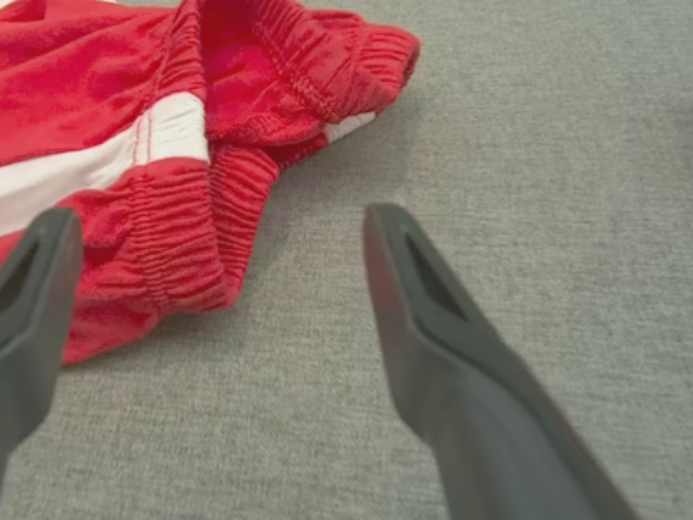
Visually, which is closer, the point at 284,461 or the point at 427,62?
the point at 284,461

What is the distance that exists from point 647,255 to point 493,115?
0.07 meters

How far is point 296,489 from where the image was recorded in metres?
0.16

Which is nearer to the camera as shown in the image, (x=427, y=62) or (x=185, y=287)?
(x=185, y=287)

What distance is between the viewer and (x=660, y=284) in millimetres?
199

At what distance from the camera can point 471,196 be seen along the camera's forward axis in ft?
0.72

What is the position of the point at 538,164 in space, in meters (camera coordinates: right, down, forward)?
(0.056, -0.029, 0.228)

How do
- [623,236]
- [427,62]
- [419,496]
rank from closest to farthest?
[419,496] < [623,236] < [427,62]

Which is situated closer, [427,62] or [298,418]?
[298,418]

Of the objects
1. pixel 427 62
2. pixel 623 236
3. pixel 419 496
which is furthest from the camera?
pixel 427 62

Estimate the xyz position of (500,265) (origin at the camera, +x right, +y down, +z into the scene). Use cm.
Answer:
(3.9, 0.1, 20.2)

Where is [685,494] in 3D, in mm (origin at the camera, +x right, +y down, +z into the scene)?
(67, 47, 165)

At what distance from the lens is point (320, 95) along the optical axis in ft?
0.62

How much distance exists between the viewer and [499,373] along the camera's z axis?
8.4cm

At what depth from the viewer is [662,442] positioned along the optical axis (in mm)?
172

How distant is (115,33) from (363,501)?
153 millimetres

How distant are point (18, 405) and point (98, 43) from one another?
0.536 ft

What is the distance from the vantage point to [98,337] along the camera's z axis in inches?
6.80

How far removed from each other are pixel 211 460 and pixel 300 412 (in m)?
0.02

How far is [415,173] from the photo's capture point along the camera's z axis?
22.5 centimetres

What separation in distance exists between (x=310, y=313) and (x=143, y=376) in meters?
0.05

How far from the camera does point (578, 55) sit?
0.27 metres

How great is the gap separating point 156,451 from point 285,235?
71 millimetres
